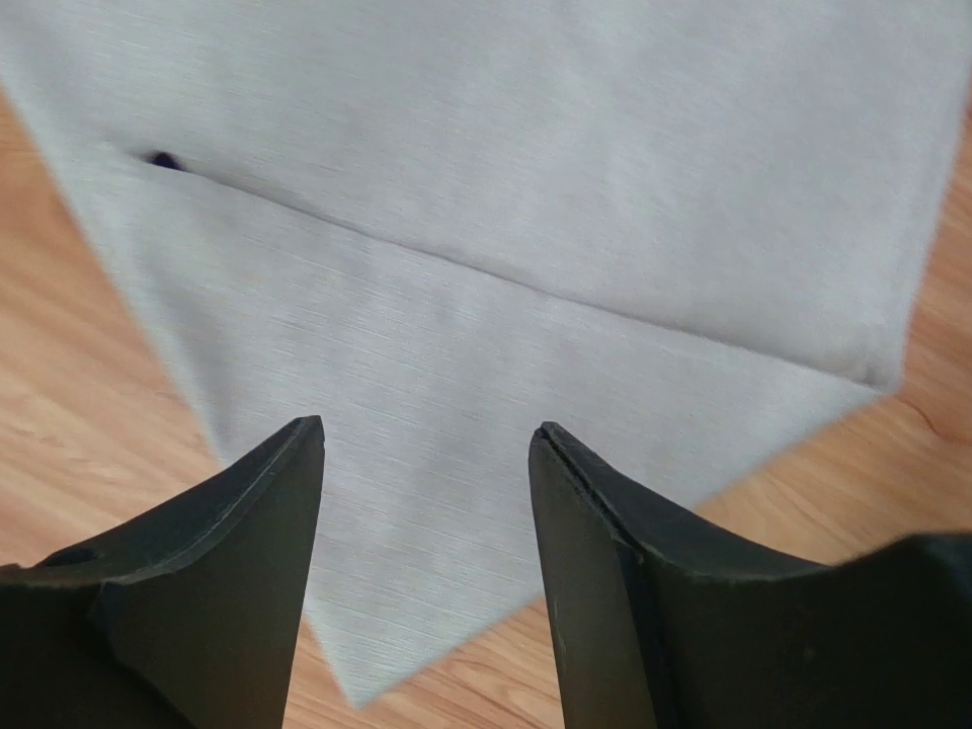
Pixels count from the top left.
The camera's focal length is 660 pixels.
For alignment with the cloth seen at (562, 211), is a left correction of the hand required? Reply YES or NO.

NO

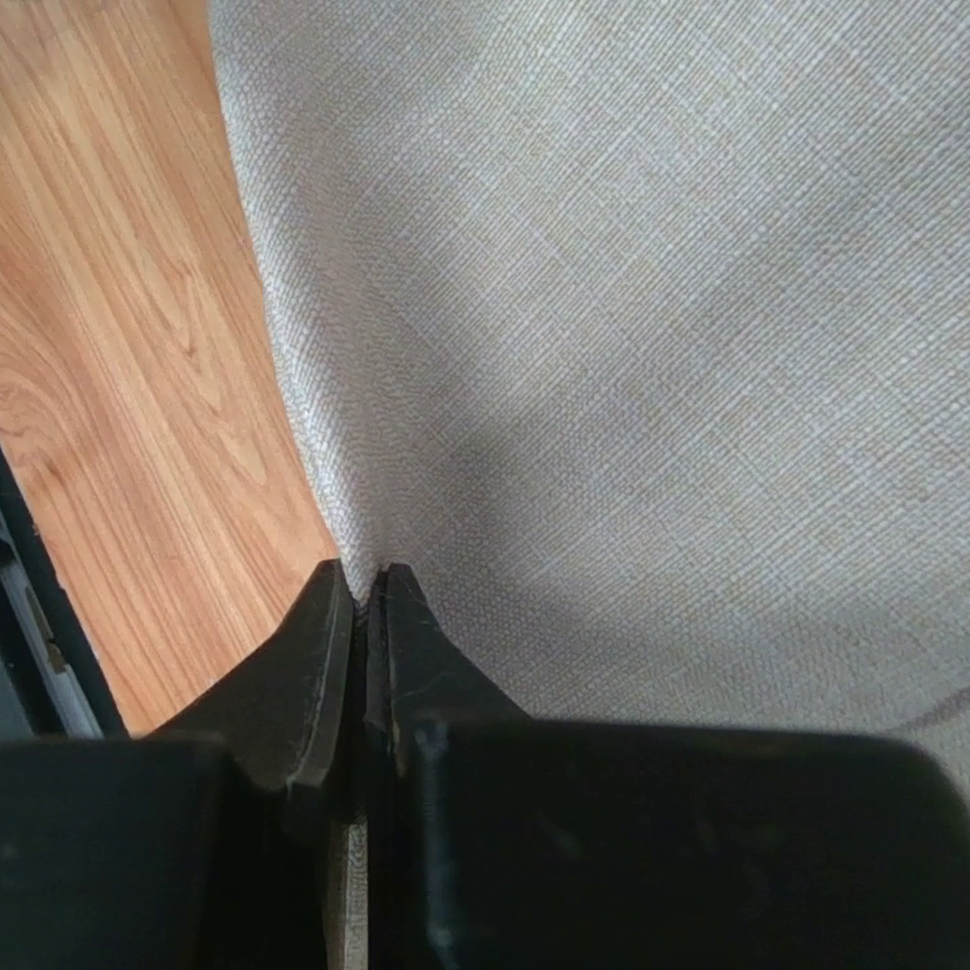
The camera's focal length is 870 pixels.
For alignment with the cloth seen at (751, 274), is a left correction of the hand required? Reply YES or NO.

NO

